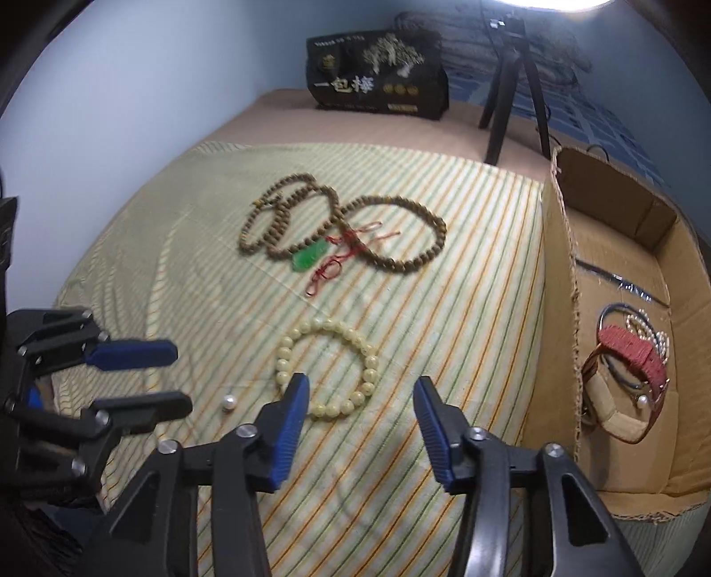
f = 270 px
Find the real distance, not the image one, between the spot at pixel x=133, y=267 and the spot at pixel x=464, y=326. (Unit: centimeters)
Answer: 34.5 centimeters
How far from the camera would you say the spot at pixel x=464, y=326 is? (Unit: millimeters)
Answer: 156 millimeters
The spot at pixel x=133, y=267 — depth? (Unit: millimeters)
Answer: 239 millimeters
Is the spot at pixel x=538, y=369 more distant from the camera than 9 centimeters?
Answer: Yep
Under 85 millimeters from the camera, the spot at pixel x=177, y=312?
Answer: Nope
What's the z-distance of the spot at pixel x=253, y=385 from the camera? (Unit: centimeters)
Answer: 15.5 centimeters
